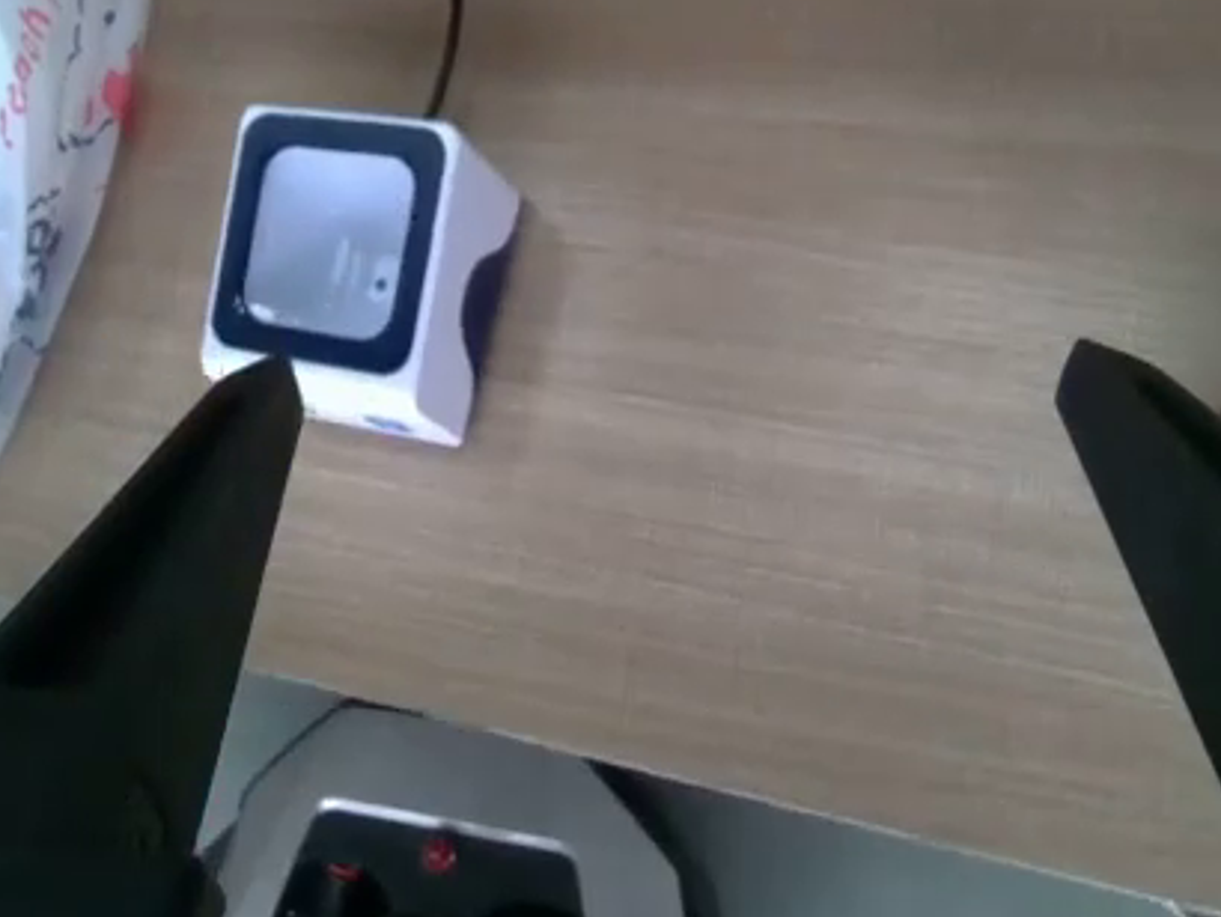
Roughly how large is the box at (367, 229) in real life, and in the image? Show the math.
Actual size ≈ 11.6 cm
Opposite edges: (329, 422), (390, 118)
Apparent size = √((390 - 329)² + (422 - 118)²) = 310 px
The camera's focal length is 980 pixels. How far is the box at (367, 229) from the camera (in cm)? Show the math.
Depth = focal length × actual size / apparent size = 980 × 11.6 / 310 = 36.7 cm
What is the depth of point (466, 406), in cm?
38.6
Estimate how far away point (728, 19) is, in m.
0.404
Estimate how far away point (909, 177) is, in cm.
37.3
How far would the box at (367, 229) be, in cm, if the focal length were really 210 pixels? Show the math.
Depth = focal length × actual size / apparent size = 210 × 11.6 / 310 = 7.9 cm
